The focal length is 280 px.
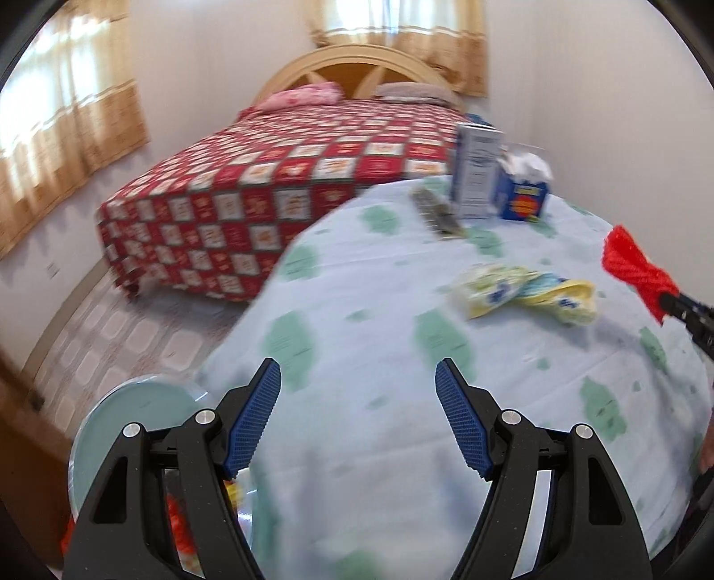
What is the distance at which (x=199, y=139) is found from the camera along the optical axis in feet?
6.858

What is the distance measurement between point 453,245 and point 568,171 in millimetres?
1887

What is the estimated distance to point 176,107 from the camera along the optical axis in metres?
1.662

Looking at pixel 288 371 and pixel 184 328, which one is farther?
pixel 184 328

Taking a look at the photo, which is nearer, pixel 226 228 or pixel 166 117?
pixel 226 228

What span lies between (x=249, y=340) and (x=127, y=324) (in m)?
1.362

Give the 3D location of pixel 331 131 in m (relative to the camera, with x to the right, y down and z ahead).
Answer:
(-0.092, -0.562, 0.838)

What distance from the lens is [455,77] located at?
1.677 metres

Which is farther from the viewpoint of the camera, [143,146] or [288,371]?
[143,146]

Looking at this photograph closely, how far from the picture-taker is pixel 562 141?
1.339 metres

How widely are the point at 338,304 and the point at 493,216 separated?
0.903ft

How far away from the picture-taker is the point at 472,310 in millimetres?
224

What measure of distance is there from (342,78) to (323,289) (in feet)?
8.077

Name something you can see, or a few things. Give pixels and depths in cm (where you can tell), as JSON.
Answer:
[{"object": "wooden cabinet", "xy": [22, 446]}, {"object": "blue tissue box", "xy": [525, 192], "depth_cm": 31.7}, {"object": "pale green trash bin", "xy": [134, 402], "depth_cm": 19.8}, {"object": "red checked cover", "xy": [290, 179], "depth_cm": 56.2}, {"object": "dark flat packet", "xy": [440, 217], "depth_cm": 32.8}, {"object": "white carton", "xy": [475, 172], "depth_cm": 30.5}]

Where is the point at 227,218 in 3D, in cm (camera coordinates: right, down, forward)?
(-35.5, -20.5, 67.2)

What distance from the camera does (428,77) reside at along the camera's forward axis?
1720 mm

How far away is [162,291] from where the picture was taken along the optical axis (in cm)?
119.9

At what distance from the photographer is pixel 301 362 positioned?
195 millimetres
